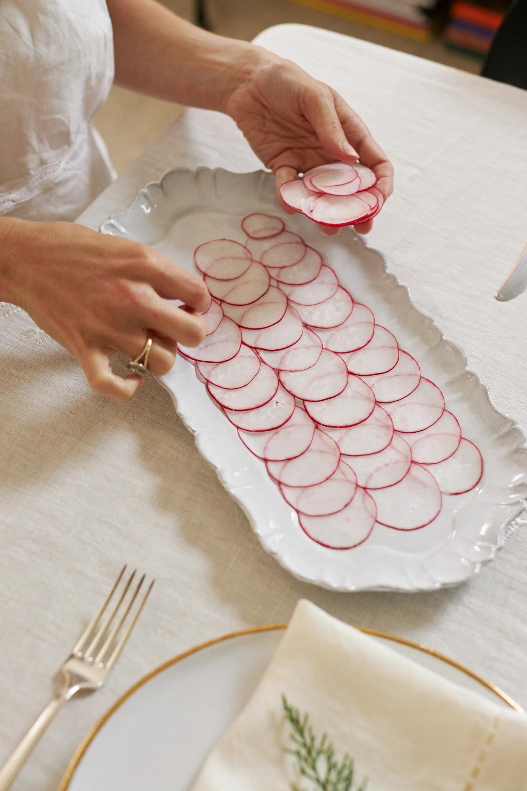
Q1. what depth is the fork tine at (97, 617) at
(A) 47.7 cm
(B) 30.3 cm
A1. A

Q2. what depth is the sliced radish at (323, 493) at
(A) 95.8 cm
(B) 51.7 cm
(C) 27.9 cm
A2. B

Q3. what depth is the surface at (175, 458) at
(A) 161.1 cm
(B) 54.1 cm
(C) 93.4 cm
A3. B

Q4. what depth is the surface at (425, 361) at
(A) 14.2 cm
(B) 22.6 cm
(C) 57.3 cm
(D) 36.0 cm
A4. C

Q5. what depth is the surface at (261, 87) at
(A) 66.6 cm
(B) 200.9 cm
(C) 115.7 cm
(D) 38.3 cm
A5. A

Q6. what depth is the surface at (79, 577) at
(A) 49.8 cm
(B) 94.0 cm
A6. A

